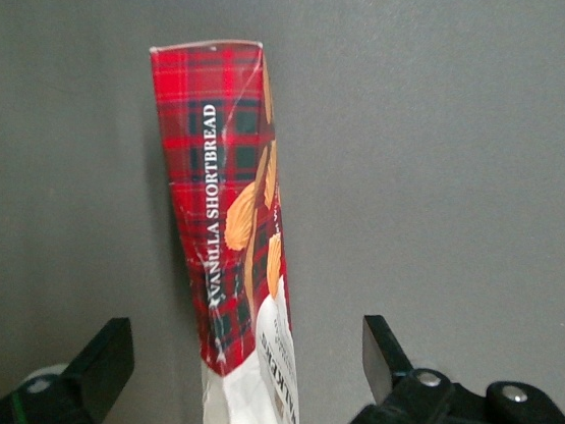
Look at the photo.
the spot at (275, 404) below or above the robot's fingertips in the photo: below
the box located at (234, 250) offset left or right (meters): left: 0.002
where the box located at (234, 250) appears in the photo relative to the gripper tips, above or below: above
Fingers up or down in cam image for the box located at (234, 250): up
